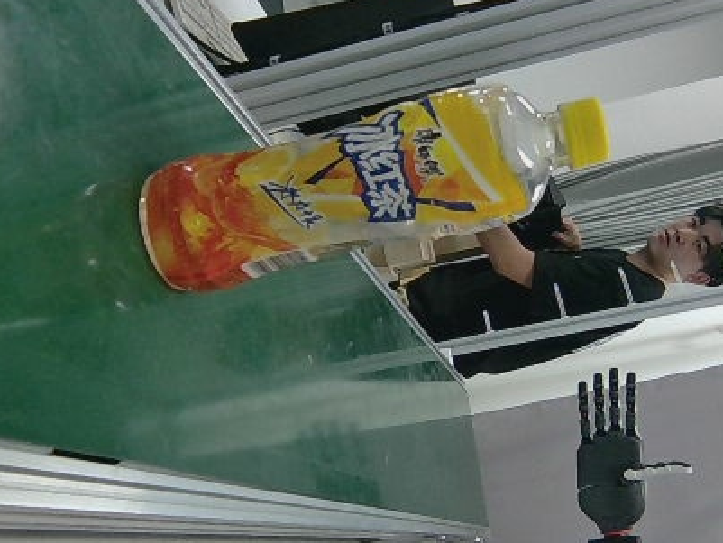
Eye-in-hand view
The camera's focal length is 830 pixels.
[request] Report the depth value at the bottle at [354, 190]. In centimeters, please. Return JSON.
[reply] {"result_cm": 37.7}
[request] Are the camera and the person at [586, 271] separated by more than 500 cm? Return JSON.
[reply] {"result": false}
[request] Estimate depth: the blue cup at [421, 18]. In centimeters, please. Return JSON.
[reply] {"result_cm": null}
